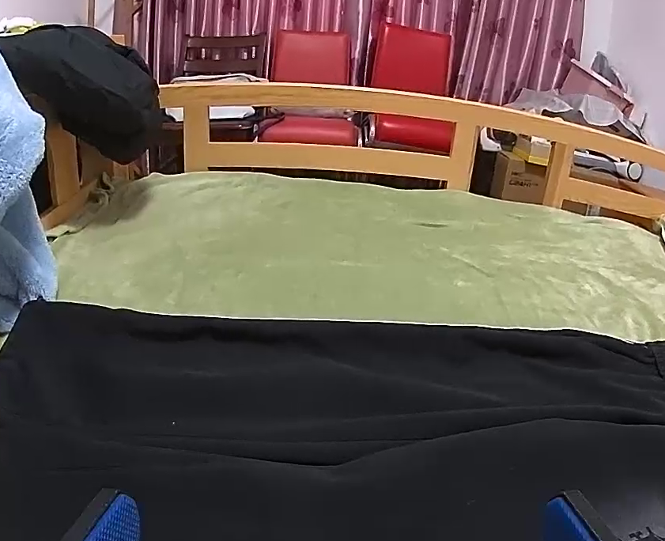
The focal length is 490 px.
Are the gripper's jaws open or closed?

The gripper is open, with its jaws wide apart.

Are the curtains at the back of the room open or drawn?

The curtains are drawn across the back of the room.

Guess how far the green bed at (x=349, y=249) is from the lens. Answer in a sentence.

The z-distance from the camera to the green bed at (x=349, y=249) is 88.3 cm.

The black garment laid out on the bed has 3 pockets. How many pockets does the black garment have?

3 pockets

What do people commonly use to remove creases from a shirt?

A clothes iron

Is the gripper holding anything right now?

No, there is nothing between its blue fingertips.

